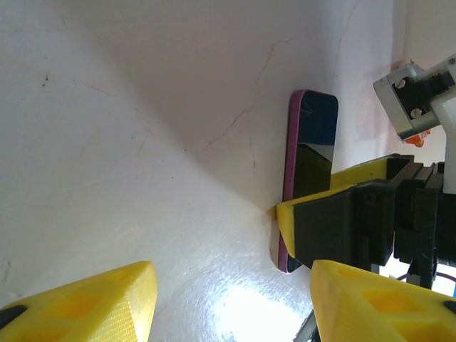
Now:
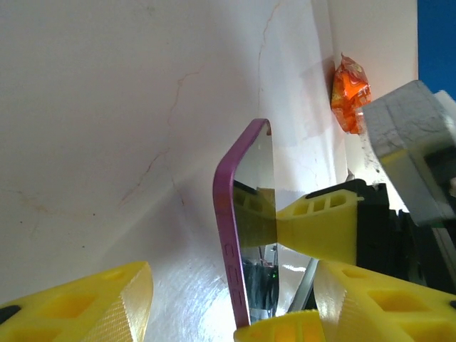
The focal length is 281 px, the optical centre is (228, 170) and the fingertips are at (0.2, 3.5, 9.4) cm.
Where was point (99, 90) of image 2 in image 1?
[209, 35]
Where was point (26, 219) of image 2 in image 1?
[136, 136]
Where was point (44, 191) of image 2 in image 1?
[153, 115]
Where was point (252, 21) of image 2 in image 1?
[340, 5]
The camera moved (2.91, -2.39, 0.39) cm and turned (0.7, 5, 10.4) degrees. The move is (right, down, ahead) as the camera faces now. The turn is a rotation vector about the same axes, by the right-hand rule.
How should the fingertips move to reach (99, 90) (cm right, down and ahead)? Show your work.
Match in image 1: (209, 35)
Lens distortion: small
Corrected for the turn = (209, 35) rotated by (-0.7, -5, -10.4) degrees = (160, 45)
Shift in x = 160 − 99 = 61 px
Pixels from centre = 160 − 228 = -68 px
Depth = (focal length × move right − pixels from centre × move ahead) ÷ shift = (281 × 2.91 − (-68) × 0.39) ÷ 61 = (817.71 − (-26.52)) ÷ 61 = 844.23 ÷ 61 = 13.8 cm
Right of the camera = (x − centre x) × depth ÷ focal length = (99 − 228) × 13.8 ÷ 281 = -6.3 cm
Down from the camera = (y − centre y) × depth ÷ focal length = (90 − 170) × 13.8 ÷ 281 = -3.9 cm
From the fingertips = (right, down, depth) − fingertips = (-6.3, -3.9, 13.8) − (0.2, 3.5, 9.4) = (-6.5, -7.4, 4.4) cm
Between the fingers? no
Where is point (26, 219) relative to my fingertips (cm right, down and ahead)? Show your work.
Match in image 1: (136, 136)
Lens distortion: small
Corrected for the turn = (136, 136) rotated by (-0.7, -5, -10.4) degrees = (104, 158)
Shift in x = 104 − 26 = 78 px
Pixels from centre = 104 − 228 = -124 px
Depth = (focal length × move right − pixels from centre × move ahead) ÷ shift = (281 × 2.91 − (-124) × 0.39) ÷ 78 = (817.71 − (-48.36)) ÷ 78 = 866.07 ÷ 78 = 11.1 cm
Right of the camera = (x − centre x) × depth ÷ focal length = (26 − 228) × 11.1 ÷ 281 = -8.0 cm
Down from the camera = (y − centre y) × depth ÷ focal length = (219 − 170) × 11.1 ÷ 281 = 1.9 cm
From the fingertips = (right, down, depth) − fingertips = (-8.0, 1.9, 11.1) − (0.2, 3.5, 9.4) = (-8.2, -1.6, 1.7) cm
Between the fingers? no
